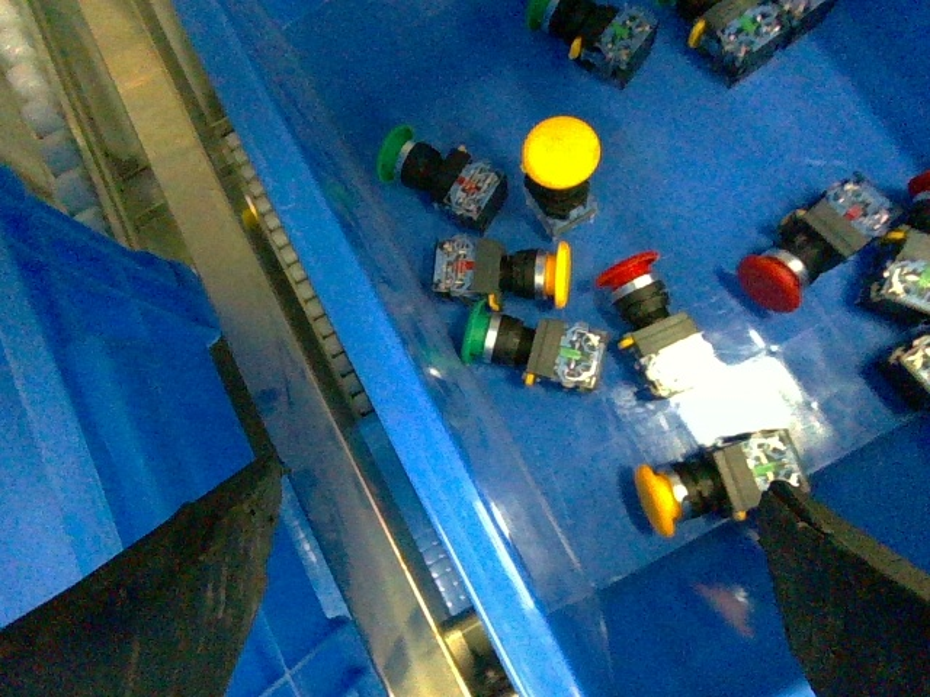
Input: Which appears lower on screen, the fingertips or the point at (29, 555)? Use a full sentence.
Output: In the frame, the point at (29, 555) appears lower than the fingertips.
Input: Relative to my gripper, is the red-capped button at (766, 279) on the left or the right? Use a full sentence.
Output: To grasp the red-capped button at (766, 279), the jaws have to slide right.
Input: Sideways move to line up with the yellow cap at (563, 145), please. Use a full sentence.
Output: The lateral shift required before the jaws line up with the yellow cap at (563, 145) is 1.5 inches right.
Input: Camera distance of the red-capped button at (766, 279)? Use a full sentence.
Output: In camera coordinates, the red-capped button at (766, 279) has a depth of 12.0 inches.
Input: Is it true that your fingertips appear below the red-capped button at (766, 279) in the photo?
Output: Yes.
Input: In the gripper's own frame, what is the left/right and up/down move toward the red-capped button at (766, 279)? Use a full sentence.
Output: It's 5.9 inches right and 1.9 inches down in the gripper's frame.
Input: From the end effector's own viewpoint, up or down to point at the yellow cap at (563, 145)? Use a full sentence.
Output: Per the wrist feed, pointing the jaws at the yellow cap at (563, 145) needs a move up.
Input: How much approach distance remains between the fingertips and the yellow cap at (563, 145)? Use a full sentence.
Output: The forward offset of the yellow cap at (563, 145) from the gripper's fingertips along the tool axis is 8.7 inches.
